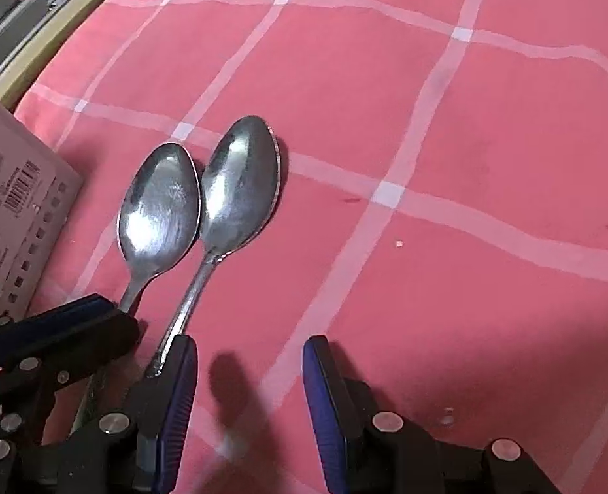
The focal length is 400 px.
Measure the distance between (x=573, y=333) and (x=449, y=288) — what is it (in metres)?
0.04

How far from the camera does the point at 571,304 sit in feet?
0.34

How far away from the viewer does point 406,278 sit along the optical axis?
0.418 feet

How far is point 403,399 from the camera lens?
11.2cm

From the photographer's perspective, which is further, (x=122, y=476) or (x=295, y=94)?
(x=295, y=94)

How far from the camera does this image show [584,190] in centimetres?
11.6

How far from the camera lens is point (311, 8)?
195mm

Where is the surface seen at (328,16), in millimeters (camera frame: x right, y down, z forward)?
(17, -122, 189)

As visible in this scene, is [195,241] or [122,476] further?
[195,241]

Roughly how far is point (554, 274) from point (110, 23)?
332 millimetres

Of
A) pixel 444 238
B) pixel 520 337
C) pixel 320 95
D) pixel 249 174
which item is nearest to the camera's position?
pixel 520 337

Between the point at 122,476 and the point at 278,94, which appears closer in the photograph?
the point at 122,476

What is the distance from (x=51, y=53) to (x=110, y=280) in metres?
0.34

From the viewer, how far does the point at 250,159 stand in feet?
0.49

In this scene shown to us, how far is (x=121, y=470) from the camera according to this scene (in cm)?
6.3

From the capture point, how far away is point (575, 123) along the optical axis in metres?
0.13

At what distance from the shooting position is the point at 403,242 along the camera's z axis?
0.437 feet

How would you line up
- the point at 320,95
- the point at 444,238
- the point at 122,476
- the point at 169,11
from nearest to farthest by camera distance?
the point at 122,476 → the point at 444,238 → the point at 320,95 → the point at 169,11

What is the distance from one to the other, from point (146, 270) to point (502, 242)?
0.441 ft

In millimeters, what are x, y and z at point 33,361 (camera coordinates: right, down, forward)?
(-88, 39, 107)

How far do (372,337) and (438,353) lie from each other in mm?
22

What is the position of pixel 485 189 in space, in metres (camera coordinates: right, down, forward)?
(0.064, -0.020, 0.130)

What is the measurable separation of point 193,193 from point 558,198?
0.14m
